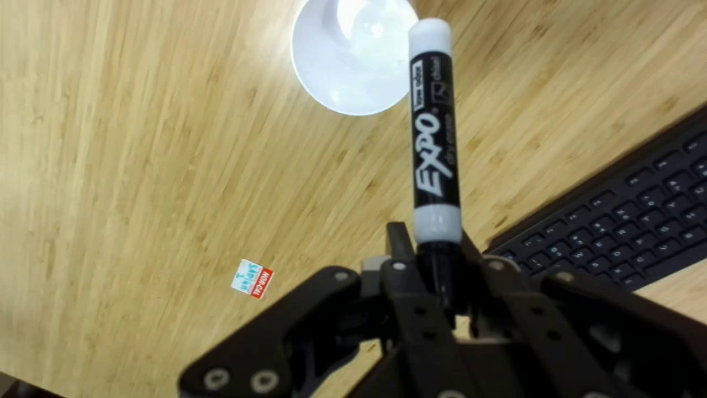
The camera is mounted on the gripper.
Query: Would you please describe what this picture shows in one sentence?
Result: A black gripper holds an Expo dry erase marker above a light wooden surface, with a round white cup or bowl, a small red, white and blue item and part of a black keyboard also in view.
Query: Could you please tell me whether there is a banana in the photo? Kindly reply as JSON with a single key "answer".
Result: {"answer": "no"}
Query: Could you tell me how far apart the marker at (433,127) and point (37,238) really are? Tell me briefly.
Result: approx 50.1 cm
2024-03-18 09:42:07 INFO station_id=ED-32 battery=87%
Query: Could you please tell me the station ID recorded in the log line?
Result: ED-32
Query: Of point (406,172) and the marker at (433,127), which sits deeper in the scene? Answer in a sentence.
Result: Point (406,172), it's more distant.
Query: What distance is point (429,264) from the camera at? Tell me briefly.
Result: Maybe 13.8 cm.
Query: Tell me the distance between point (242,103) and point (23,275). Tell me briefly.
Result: ~39.7 cm
